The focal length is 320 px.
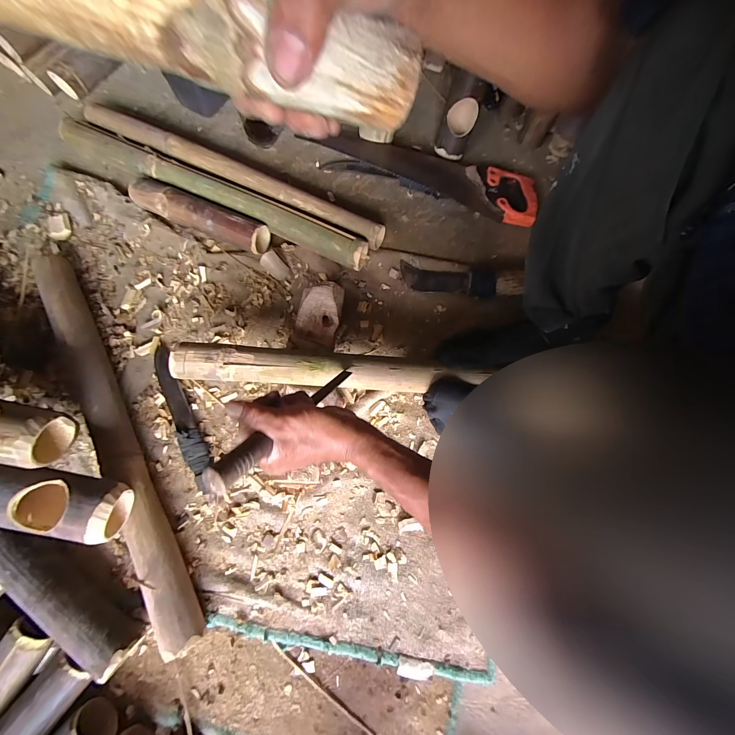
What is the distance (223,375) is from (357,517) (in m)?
0.294

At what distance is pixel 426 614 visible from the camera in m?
0.458

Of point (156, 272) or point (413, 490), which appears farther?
point (156, 272)

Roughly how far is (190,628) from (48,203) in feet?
2.597

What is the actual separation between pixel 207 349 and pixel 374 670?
500 millimetres

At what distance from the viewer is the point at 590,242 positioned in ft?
1.006

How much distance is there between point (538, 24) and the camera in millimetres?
241

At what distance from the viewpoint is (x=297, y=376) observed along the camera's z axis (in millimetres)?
468

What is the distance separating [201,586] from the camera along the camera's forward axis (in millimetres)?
460

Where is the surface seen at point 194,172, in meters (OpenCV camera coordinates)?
(-0.328, -0.370, 0.604)

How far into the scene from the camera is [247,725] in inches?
16.40

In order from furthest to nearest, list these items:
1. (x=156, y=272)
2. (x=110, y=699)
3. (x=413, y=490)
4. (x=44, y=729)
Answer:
(x=156, y=272) > (x=110, y=699) > (x=44, y=729) > (x=413, y=490)

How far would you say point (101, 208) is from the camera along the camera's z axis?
24.51 inches

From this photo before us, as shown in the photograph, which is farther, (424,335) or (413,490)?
(424,335)

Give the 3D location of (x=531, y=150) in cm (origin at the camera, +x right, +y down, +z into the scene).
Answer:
(35.7, -47.2, 69.5)

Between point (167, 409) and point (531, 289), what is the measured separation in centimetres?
58.3

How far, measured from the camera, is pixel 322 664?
440 millimetres

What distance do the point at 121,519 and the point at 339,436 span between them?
1.092ft

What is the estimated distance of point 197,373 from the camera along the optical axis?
45.2 cm

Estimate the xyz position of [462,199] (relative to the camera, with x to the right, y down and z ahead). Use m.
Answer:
(0.187, -0.331, 0.628)

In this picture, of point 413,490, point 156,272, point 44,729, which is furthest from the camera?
point 156,272

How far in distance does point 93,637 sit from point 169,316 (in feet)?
1.516

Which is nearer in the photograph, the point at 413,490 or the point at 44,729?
the point at 413,490
